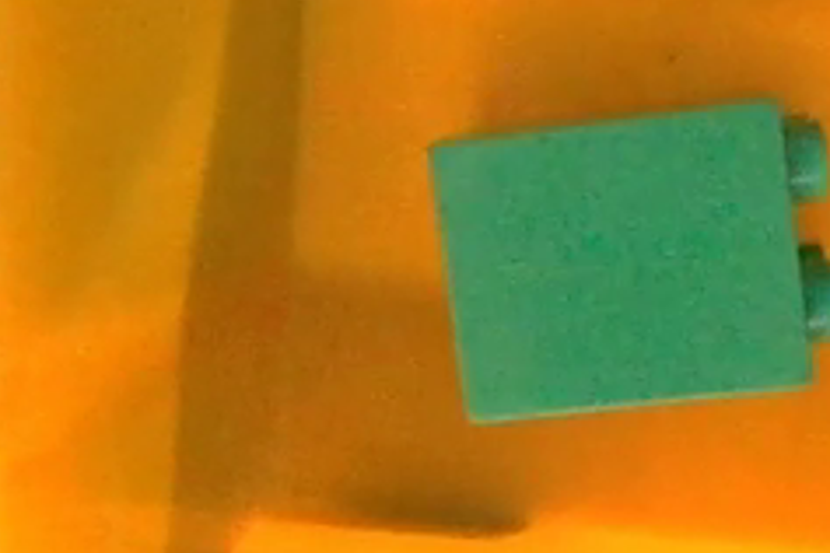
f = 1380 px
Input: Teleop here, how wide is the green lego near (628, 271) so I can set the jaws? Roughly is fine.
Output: 4 cm
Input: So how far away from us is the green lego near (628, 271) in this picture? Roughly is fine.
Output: 15 cm
